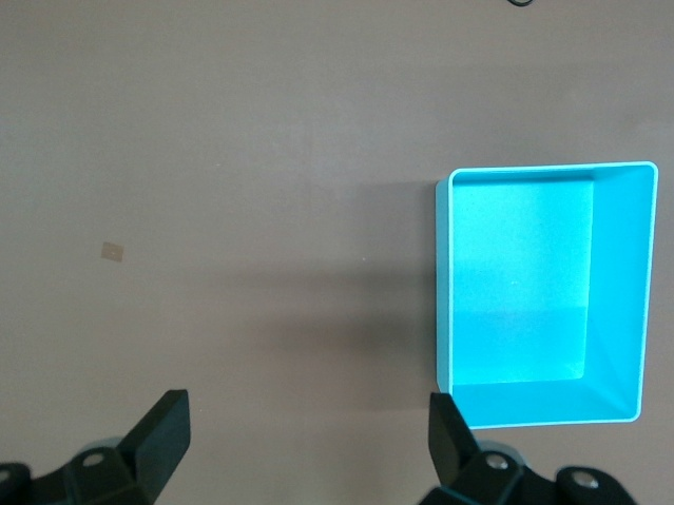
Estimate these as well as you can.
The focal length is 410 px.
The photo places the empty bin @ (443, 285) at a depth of 52.9 centimeters.
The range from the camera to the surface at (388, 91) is 54.3 centimeters.
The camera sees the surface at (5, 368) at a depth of 59.4 centimeters.
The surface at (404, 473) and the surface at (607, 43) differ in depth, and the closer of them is the surface at (607, 43).
